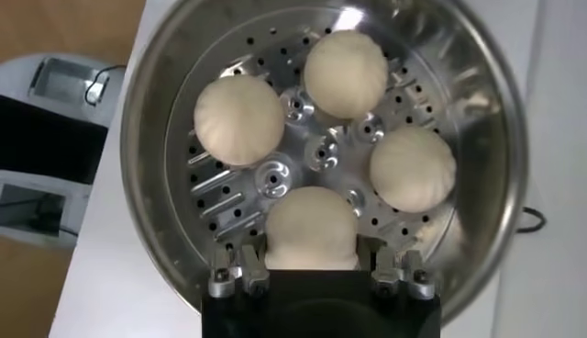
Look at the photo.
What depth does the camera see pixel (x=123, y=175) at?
About 19 cm.

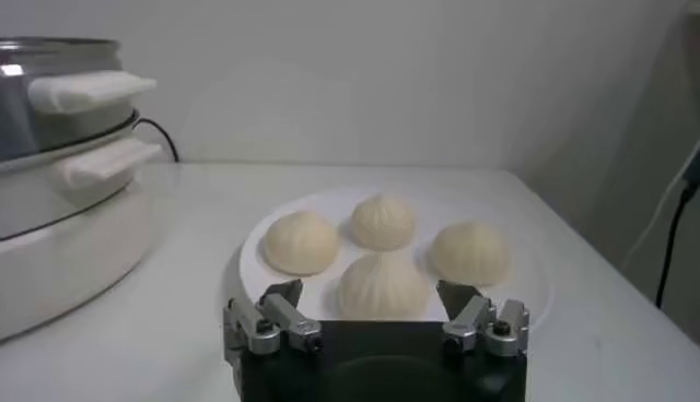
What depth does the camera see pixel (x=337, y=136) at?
About 62 cm.

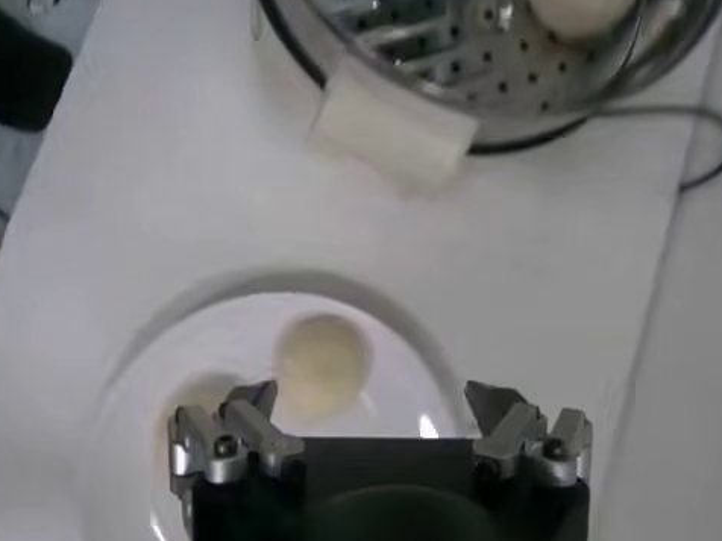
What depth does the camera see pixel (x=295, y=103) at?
About 45 cm.

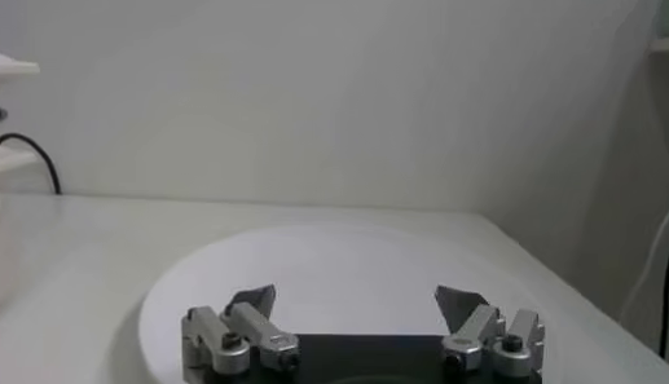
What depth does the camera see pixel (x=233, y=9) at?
About 55 cm.

